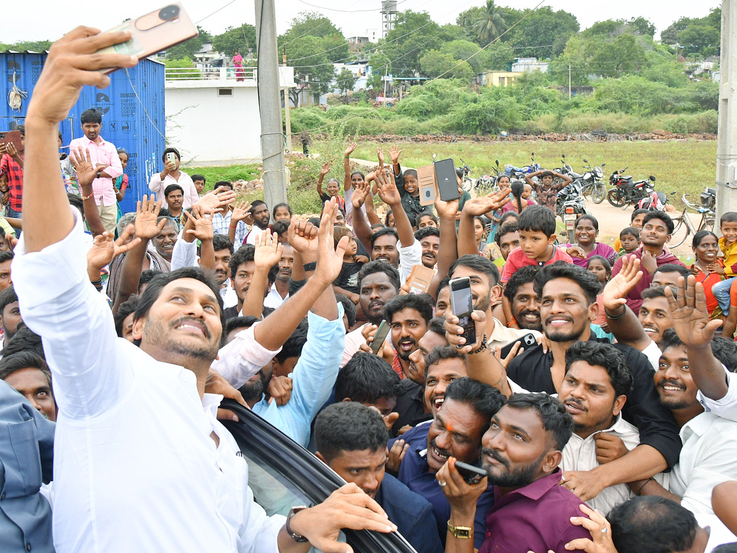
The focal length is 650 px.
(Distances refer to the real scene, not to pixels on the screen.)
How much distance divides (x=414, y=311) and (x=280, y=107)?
569 centimetres

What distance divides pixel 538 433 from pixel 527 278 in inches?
86.8

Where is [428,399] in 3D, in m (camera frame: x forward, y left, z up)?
(3.23, -0.30, -0.61)

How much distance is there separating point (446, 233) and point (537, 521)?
281 centimetres

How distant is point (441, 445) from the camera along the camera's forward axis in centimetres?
275

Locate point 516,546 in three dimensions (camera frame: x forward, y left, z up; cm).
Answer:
(234, -53, -97)

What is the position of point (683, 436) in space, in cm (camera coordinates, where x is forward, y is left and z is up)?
(296, -143, -73)

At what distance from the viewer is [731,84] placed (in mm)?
8375

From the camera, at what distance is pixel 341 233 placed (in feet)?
20.3

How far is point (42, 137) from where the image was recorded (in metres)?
1.47

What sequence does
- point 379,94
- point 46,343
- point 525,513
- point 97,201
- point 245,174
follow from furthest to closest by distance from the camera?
1. point 379,94
2. point 245,174
3. point 97,201
4. point 525,513
5. point 46,343

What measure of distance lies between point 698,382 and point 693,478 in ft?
1.31

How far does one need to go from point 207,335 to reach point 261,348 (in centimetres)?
57

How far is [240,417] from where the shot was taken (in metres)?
2.22

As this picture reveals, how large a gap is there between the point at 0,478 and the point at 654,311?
146 inches

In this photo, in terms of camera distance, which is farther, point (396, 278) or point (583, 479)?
point (396, 278)

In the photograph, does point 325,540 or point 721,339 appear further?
point 721,339

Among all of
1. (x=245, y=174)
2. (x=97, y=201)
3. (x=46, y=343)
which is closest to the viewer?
(x=46, y=343)

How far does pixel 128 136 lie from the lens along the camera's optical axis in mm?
13820

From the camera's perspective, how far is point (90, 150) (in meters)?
8.48

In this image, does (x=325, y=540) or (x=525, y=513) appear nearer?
(x=325, y=540)

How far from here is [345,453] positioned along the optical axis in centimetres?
253

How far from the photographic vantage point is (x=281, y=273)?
5.51 m
